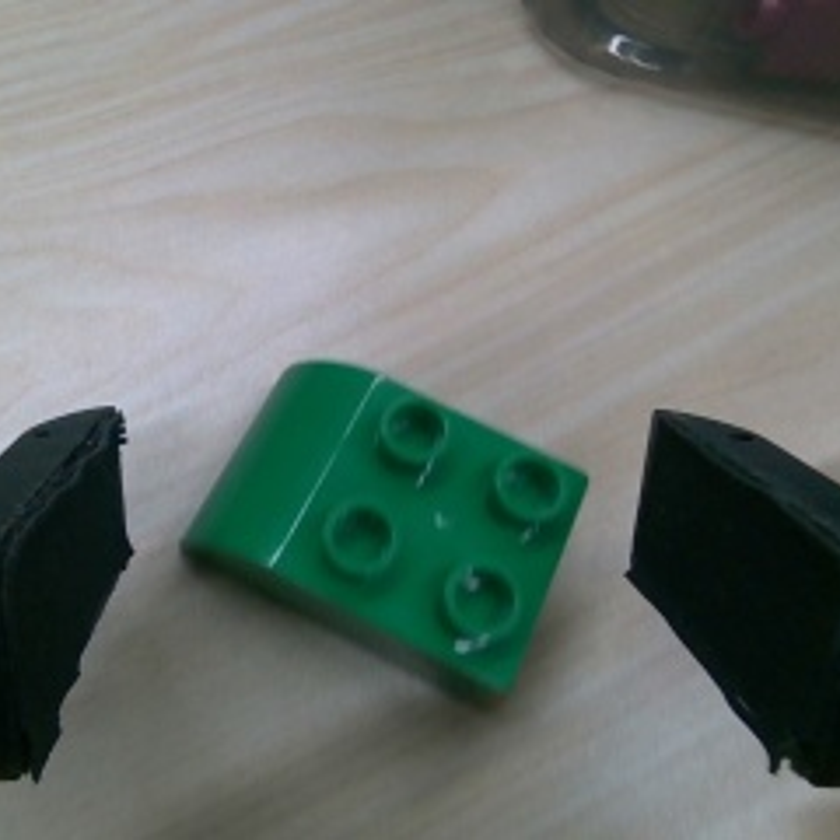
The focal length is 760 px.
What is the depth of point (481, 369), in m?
0.130
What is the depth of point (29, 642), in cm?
6.9
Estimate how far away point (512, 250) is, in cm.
14.1
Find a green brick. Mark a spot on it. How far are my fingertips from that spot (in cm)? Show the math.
Where the fingertips would meet: at (379, 470), depth ≈ 11.4 cm
Green brick: at (390, 516), depth ≈ 10.2 cm
Forward = object depth - fingertip depth = 10.2 - 11.4 = -1.2 cm
Right of the fingertips ≈ 0.1 cm
Down from the fingertips ≈ 0.5 cm
Straight-line distance = √(forward² + right² + down²) = √((-1.2)² + 0.1² + 0.5²) = 1.3 cm
